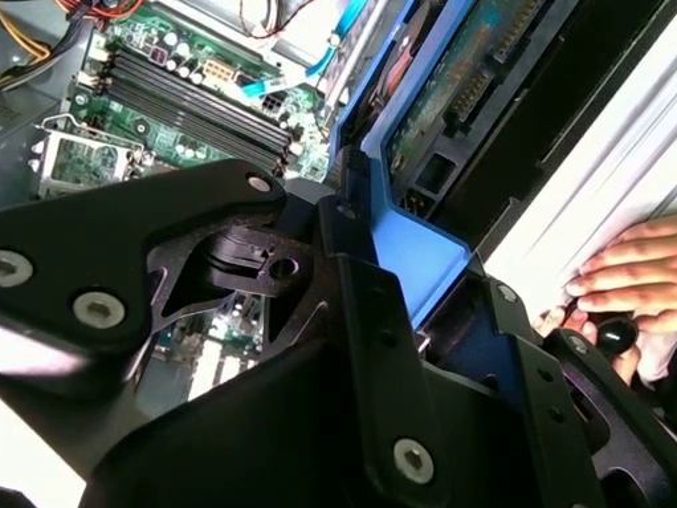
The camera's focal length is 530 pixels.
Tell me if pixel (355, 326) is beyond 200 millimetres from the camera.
No

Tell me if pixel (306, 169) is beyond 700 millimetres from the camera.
No

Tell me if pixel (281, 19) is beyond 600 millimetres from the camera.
No

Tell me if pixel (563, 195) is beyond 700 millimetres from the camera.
No

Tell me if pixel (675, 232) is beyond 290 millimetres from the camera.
Yes

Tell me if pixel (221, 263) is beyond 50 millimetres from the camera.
Yes

